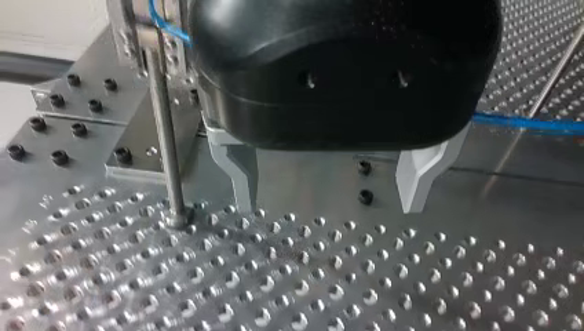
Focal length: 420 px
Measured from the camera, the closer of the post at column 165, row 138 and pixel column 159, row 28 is pixel column 159, row 28.
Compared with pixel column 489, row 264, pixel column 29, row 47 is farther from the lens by 53.3 inches.
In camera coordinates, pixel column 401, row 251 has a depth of 10.5 inches.
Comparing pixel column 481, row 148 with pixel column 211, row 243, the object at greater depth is pixel column 481, row 148.
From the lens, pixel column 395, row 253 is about 10.4 inches away.
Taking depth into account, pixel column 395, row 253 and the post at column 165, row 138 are 6.1 inches apart.
